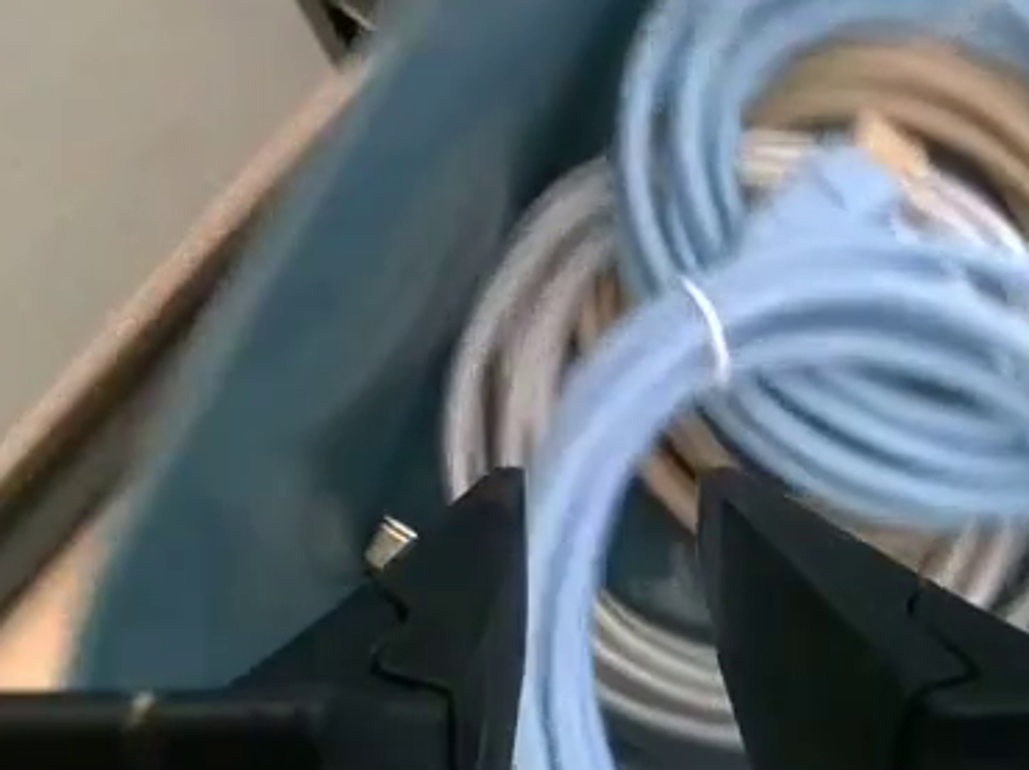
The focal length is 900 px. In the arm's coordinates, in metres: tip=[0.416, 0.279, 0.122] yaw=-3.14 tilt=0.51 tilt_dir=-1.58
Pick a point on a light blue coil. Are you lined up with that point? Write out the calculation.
Light blue coil: at (563, 560)
Where the gripper would land: (588, 495)
Offset right in the image ≈ -0.004 m
Offset up in the image ≈ -0.010 m
Image right, in the arm's axes = (cos(yaw), sin(yaw)) = (cos(-3.14), sin(-3.14)) = (-1.000, -0.002)
Image up, in the arm's axes = (-sin(yaw), cos(yaw)) = (0.002, -1.000)
Move = offset right · image right + offset up · image up = -0.004 · (-1.000, -0.002) + (-0.010) · (0.002, -1.000) = (0.004, 0.010) m
Goal = tip + move = (0.416, 0.279) + (0.004, 0.010) = (0.420, 0.289) m
Length of the move = √(0.004² + 0.010²) = 0.011 m
Lined up (within 0.02 m)? 0.011 < 0.02, so yes
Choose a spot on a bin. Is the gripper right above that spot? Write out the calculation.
Bin: at (326, 304)
Where the gripper would land: (588, 495)
Offset right in the image ≈ -0.040 m
Offset up in the image ≈ 0.029 m
Image right, in the arm's axes = (cos(yaw), sin(yaw)) = (cos(-3.14), sin(-3.14)) = (-1.000, -0.002)
Image up, in the arm's axes = (-sin(yaw), cos(yaw)) = (0.002, -1.000)
Move = offset right · image right + offset up · image up = -0.040 · (-1.000, -0.002) + 0.029 · (0.002, -1.000) = (0.040, -0.029) m
Goal = tip + move = (0.416, 0.279) + (0.040, -0.029) = (0.456, 0.250) m
Length of the move = √(0.040² + (-0.029)²) = 0.049 m
Lined up (within 0.02 m)? 0.049 ≥ 0.02, so no
